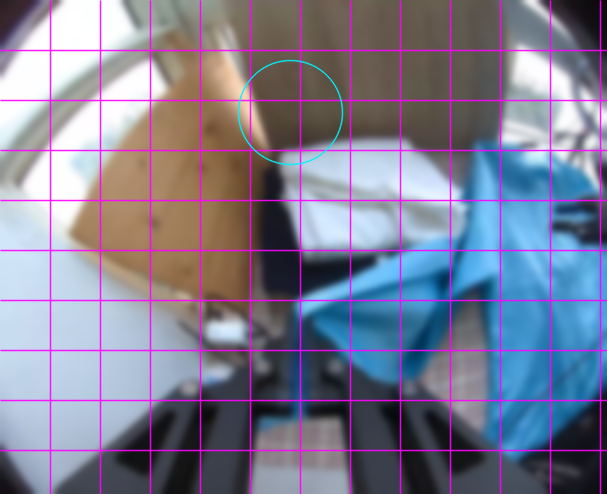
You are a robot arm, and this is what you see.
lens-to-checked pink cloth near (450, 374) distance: 27 centimetres
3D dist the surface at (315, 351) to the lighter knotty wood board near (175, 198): 26 centimetres
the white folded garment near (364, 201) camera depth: 33 centimetres
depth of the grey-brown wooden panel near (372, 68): 28 centimetres
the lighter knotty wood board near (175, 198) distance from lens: 25 centimetres
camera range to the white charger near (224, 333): 32 centimetres
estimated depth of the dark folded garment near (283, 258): 36 centimetres
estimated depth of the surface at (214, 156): 33 centimetres
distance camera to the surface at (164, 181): 24 centimetres
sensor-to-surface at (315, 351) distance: 8 centimetres
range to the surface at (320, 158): 38 centimetres
